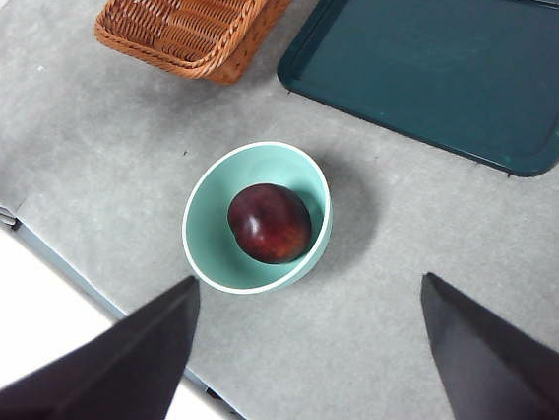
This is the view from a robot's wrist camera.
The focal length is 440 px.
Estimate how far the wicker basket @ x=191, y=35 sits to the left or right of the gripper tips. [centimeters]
13.4 cm left.

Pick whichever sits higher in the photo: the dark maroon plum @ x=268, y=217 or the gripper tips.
The dark maroon plum @ x=268, y=217 is higher in the photo.

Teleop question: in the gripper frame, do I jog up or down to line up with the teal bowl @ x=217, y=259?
In the gripper's frame, pointing straight at the teal bowl @ x=217, y=259 requires the gripper to move down.

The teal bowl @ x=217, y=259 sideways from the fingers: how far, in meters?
0.072 m left to line up with the teal bowl @ x=217, y=259.

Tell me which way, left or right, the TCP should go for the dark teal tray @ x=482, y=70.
Right for the dark teal tray @ x=482, y=70.

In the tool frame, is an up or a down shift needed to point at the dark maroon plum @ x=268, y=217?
To aim directly at the dark maroon plum @ x=268, y=217, the end effector must shift, in its own frame, down.

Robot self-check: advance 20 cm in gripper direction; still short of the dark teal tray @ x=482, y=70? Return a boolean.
true

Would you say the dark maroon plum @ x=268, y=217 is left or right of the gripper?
The dark maroon plum @ x=268, y=217? left.

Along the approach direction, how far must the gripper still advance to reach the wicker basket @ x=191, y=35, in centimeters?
About 42.6 cm.

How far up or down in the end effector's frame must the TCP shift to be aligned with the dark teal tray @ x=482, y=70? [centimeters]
For the arm to point straight at the dark teal tray @ x=482, y=70, its up/down shift in the gripper's own frame is 2.4 cm up.

